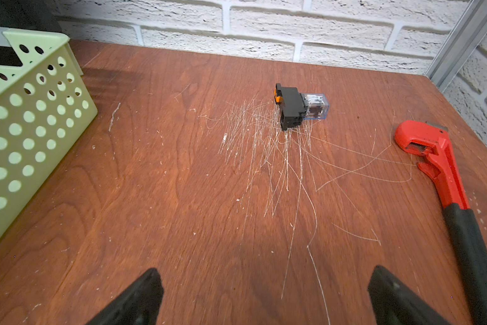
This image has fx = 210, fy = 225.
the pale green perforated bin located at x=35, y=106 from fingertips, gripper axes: 21.5 cm to the left, 4.3 cm up, 12.7 cm forward
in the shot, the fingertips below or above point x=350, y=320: above
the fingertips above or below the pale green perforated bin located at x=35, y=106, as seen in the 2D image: below
